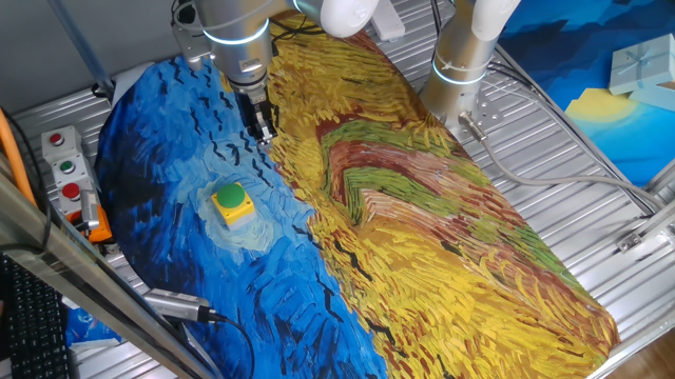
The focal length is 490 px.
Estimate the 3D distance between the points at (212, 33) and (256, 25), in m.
0.064
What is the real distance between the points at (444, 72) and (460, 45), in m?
0.090
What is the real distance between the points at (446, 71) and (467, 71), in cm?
4.8
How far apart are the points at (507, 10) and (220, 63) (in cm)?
56.4
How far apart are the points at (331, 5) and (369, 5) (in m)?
0.063
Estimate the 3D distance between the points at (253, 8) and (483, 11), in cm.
46.2
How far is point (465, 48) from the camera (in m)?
1.017
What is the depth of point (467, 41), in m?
1.000
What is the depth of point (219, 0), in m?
0.644
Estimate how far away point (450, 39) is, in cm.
102.6
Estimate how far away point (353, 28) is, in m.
0.684
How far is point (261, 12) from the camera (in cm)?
69.6
